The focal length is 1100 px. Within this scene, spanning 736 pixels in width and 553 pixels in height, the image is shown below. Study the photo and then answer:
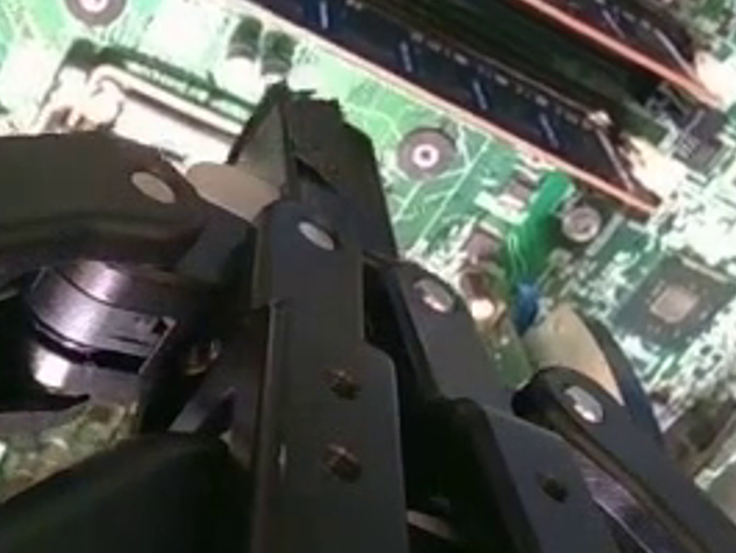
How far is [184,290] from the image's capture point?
0.356 ft

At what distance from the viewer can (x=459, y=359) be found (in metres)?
0.114

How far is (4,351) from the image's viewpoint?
4.10 inches

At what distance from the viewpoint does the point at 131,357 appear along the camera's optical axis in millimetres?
109

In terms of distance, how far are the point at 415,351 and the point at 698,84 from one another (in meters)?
0.109

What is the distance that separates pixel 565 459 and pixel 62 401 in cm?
4.7

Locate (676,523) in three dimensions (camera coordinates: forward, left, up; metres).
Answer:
(0.108, -0.029, -0.023)

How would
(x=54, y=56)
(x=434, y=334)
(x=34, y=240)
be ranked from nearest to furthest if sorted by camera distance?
(x=34, y=240) → (x=434, y=334) → (x=54, y=56)

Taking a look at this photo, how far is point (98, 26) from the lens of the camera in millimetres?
206

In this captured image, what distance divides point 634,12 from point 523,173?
0.043 m

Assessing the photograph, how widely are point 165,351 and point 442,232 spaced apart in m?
0.138

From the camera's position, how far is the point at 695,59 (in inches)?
8.02

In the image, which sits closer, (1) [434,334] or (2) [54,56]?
(1) [434,334]

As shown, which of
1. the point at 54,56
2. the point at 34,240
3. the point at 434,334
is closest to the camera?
the point at 34,240

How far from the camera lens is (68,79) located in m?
0.211

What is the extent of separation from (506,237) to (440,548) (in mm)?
159

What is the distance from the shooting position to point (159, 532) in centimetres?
7.7

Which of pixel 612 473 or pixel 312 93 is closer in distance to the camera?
pixel 612 473

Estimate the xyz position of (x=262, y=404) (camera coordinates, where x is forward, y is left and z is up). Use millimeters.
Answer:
(86, 8, -10)

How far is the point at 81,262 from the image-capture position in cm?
10.1

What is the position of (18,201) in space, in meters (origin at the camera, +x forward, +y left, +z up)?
(0.093, 0.031, 0.007)

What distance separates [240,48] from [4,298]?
11.8 cm
